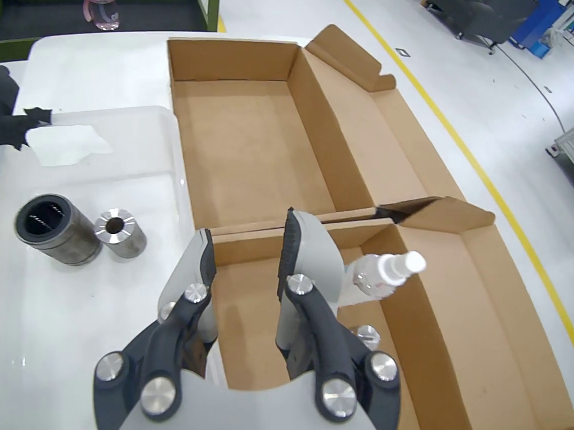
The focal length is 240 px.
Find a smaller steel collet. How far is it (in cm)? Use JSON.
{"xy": [120, 234], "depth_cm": 23.8}
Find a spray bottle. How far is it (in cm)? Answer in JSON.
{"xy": [385, 273], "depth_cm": 19.0}
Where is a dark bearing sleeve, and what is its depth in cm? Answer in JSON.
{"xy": [58, 237], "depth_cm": 20.9}
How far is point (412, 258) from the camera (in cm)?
17.2
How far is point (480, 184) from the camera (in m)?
1.368
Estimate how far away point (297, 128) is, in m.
0.402
